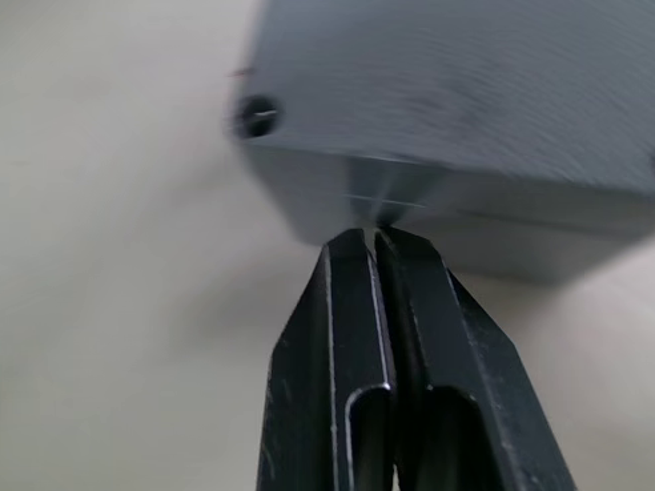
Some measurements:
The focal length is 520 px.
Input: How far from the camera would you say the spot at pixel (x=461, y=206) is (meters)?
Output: 0.085 m.
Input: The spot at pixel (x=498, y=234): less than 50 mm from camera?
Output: No.
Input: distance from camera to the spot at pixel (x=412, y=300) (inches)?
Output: 3.1 in.
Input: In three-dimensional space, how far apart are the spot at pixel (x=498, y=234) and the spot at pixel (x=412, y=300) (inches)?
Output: 1.0 in.
